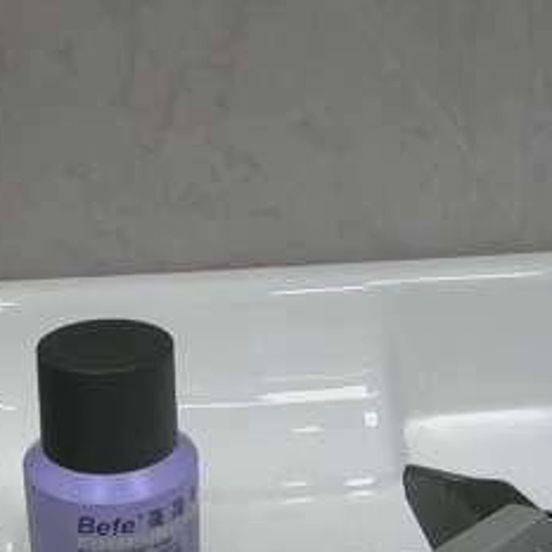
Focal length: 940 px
How wide should I open the fingers to get around the black cap seen at (105, 370)?
(A) 0.053 metres
(B) 0.032 metres
B
What's the depth of the black cap seen at (105, 370) in this frame?
(A) 0.124 metres
(B) 0.071 metres
(C) 0.040 metres
(D) 0.219 metres
D
Where along the depth axis is the purple bottle seen at (112, 470), counting from the camera?
(A) 0.608 metres
(B) 0.366 metres
(C) 0.133 metres
(D) 0.220 metres
D
